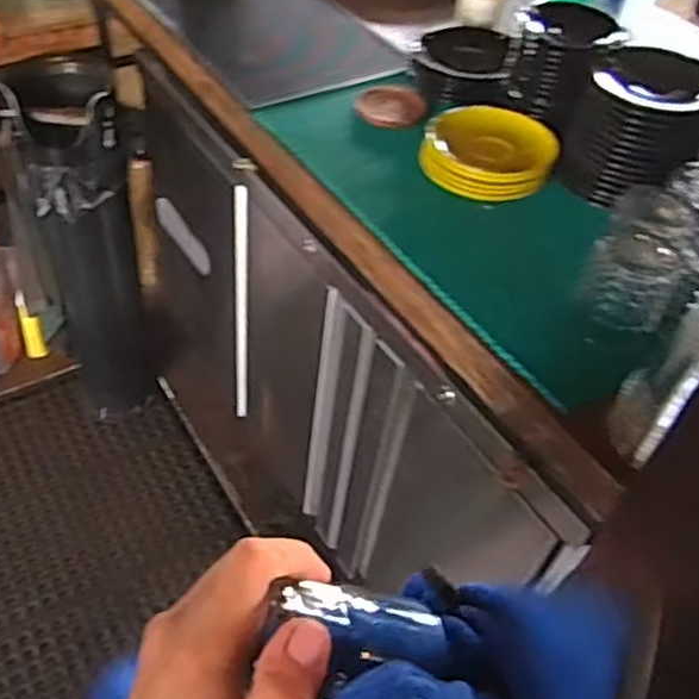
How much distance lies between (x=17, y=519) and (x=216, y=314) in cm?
68.0

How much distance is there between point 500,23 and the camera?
3.804ft

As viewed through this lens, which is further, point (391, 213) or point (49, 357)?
point (49, 357)

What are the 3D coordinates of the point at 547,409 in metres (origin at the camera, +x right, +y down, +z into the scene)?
(0.187, 0.058, 0.736)

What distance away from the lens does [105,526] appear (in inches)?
65.84

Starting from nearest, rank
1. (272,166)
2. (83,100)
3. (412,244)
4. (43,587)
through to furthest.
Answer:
(412,244)
(272,166)
(83,100)
(43,587)

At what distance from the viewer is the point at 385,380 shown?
1079 mm

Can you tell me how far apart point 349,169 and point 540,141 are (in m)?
0.23

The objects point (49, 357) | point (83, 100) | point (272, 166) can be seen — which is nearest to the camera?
point (272, 166)

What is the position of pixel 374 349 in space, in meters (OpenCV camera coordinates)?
(0.033, 0.001, 1.060)

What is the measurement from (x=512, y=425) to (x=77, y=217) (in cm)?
102.6

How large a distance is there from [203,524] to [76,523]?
0.970ft

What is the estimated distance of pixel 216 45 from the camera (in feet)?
4.49

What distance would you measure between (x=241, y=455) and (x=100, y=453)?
0.37m

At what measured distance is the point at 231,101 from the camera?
108.7cm

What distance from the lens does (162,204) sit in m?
1.66

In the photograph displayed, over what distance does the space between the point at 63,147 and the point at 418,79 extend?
2.258ft

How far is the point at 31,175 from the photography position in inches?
56.29

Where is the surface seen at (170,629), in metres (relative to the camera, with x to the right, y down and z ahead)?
(-0.075, 0.117, 0.300)

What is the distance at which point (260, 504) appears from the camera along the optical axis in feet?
5.68

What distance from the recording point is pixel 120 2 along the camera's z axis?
132.0 cm

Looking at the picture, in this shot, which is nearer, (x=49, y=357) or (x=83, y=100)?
(x=83, y=100)

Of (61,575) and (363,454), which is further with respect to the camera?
(61,575)
